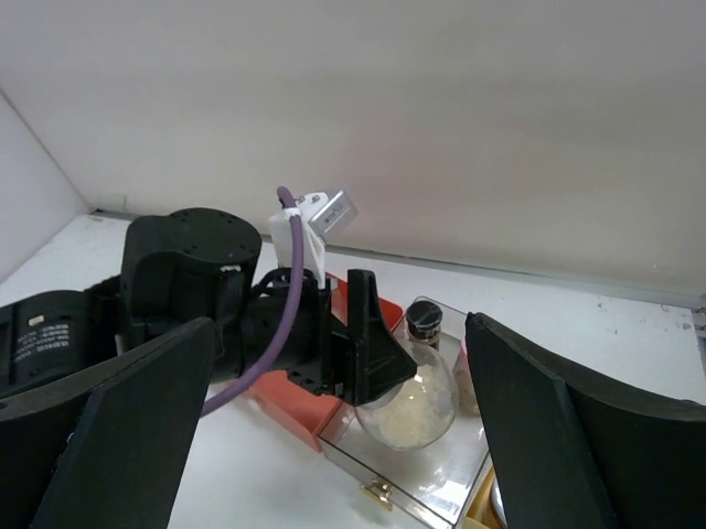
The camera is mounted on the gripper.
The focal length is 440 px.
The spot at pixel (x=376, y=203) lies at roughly 26.2 inches from the camera.
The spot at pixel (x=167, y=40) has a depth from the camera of 22.6 inches.
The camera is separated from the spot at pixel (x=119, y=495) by 3.5 inches.
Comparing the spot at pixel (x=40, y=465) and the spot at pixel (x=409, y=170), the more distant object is the spot at pixel (x=409, y=170).
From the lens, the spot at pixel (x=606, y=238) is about 23.1 inches away.
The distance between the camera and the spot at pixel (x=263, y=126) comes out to 24.7 inches.
